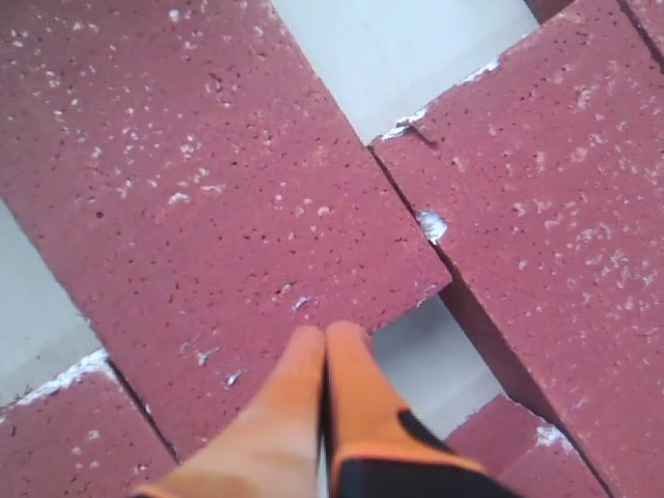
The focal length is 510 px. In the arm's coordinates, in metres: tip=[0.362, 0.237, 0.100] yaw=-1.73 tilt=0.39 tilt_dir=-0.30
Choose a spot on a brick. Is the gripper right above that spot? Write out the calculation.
Brick: at (188, 176)
Going straight down, the gripper lands at: (314, 319)
Offset right in the picture ≈ -0.047 m
Offset up in the picture ≈ 0.051 m
Picture right, in the arm's axes = (cos(yaw), sin(yaw)) = (cos(-1.73), sin(-1.73)) = (-0.159, -0.987)
Picture up, in the arm's axes = (-sin(yaw), cos(yaw)) = (0.987, -0.159)
Move = offset right * picture right + offset up * picture up = -0.047 * (-0.159, -0.987) + 0.051 * (0.987, -0.159) = (0.058, 0.038) m
Target = tip + move = (0.362, 0.237) + (0.058, 0.038) = (0.420, 0.275) m
Length of the move = sqrt(0.058^2 + 0.038^2) = 0.069 m
Lined up (within 0.02 m)? 0.069 >= 0.02, so no
